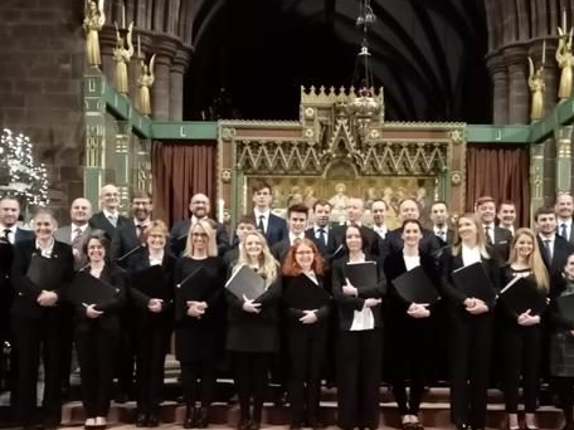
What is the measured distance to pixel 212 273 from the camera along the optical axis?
6.43 meters

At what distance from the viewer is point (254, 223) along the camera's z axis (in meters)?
7.42

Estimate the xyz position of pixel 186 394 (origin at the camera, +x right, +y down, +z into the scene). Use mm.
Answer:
(-698, 1252, 6594)

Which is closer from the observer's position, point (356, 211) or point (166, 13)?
point (356, 211)

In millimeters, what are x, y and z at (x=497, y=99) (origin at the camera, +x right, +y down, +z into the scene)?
(3322, -1815, 14735)

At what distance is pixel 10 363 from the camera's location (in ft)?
22.8

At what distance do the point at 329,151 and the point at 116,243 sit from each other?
5.07 m

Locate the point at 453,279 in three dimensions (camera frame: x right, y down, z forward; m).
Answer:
(1.13, 0.44, 6.34)

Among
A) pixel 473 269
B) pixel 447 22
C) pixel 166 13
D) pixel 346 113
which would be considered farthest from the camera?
pixel 447 22

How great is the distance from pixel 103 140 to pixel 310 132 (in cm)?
329

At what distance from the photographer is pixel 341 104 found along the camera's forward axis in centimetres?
1170

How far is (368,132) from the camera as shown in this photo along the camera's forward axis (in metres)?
11.8

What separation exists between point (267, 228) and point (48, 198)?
513cm

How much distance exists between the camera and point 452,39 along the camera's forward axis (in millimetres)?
23618

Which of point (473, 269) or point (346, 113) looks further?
point (346, 113)

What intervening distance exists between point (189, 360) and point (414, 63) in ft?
70.0

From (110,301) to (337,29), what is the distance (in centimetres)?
2269

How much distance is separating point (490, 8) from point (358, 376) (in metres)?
9.91

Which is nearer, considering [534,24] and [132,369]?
[132,369]

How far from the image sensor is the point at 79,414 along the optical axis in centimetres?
693

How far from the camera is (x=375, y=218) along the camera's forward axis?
23.6 feet

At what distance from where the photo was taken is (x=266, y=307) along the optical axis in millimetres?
6343

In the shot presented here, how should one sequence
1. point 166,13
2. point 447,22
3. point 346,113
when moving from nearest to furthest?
1. point 346,113
2. point 166,13
3. point 447,22
